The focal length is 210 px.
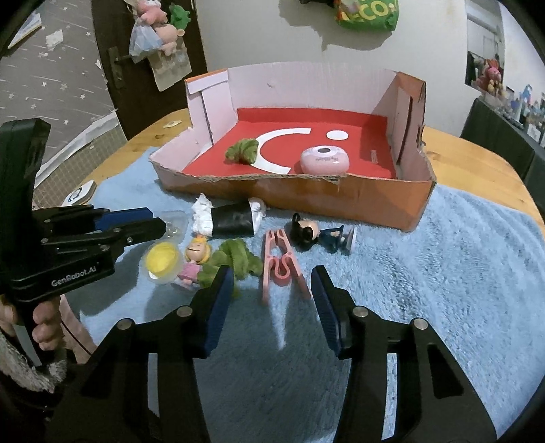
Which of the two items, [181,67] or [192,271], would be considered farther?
[181,67]

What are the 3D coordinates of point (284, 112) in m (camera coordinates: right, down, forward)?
(0.023, -0.174, 0.319)

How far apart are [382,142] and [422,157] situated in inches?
5.04

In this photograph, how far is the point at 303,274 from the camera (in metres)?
0.14

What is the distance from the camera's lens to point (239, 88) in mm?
311

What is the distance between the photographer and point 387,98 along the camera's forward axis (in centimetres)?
23.8

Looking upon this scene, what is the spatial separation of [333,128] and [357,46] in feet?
3.38

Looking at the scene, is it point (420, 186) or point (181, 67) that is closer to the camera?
point (420, 186)

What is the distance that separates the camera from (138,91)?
2.843 ft

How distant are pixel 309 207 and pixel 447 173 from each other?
0.23 m

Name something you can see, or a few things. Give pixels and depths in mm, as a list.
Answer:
- cardboard box [306,197]: 162 mm
- pink round gadget [325,159]: 195 mm
- pink clip [279,264]: 144 mm

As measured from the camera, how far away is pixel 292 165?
0.24 metres

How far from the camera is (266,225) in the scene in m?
0.18

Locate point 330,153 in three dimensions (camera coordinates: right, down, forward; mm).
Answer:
(59, -64, 197)

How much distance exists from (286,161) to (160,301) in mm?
200

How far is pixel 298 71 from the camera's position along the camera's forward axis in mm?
265

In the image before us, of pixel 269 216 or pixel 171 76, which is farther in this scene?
pixel 171 76

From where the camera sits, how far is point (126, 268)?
0.17 m
